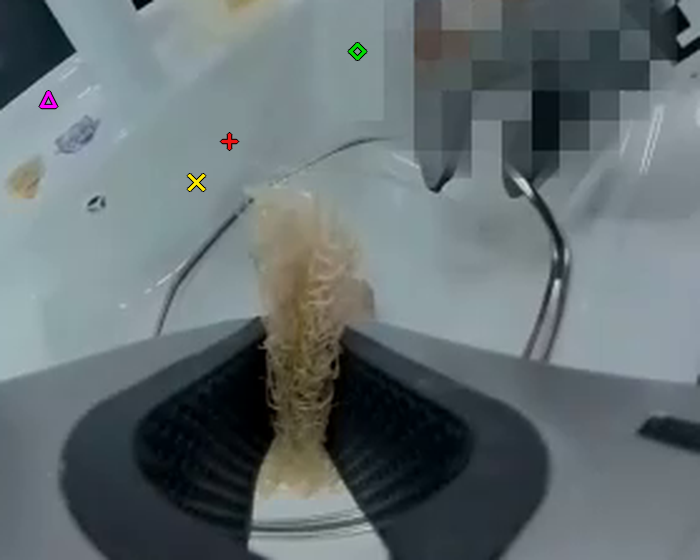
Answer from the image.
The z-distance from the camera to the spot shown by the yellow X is 12.7 inches.
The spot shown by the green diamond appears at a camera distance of 12.7 inches.
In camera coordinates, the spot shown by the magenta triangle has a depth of 9.3 inches.
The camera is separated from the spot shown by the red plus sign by 12.8 inches.
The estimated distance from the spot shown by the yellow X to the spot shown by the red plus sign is 1.9 inches.
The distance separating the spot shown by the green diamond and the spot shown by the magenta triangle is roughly 11.8 inches.
